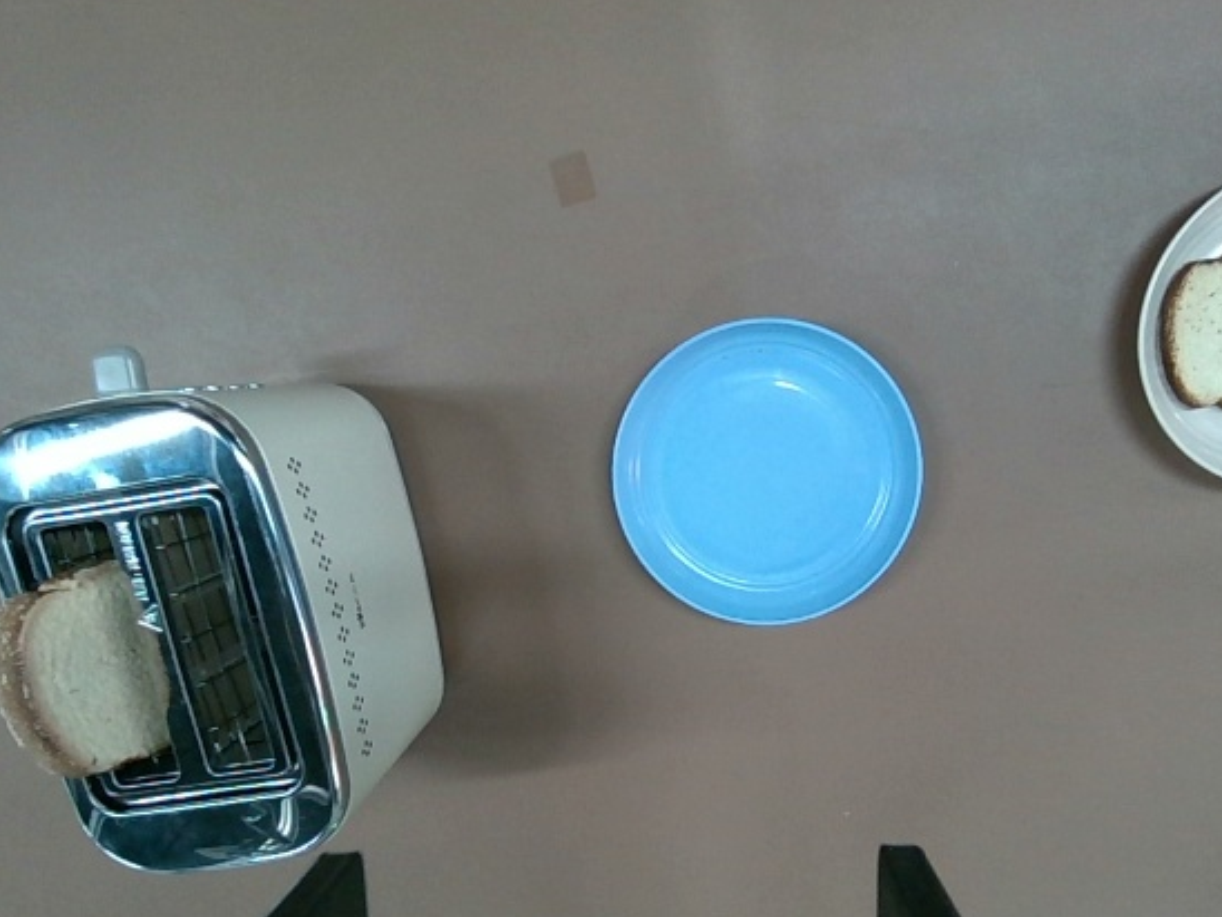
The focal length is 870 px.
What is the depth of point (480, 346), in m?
0.574
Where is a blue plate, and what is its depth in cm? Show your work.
Location: (768, 474)
Opposite edges: (612, 471), (924, 471)
Span in the image = 924 - 612 = 312 px
Real span: about 20.2 cm
Distance from the camera = focal length * real span / span in the image = 870 * 20.2 / 312 = 56.3 cm
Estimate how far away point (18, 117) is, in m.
0.558
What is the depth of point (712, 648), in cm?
60.8
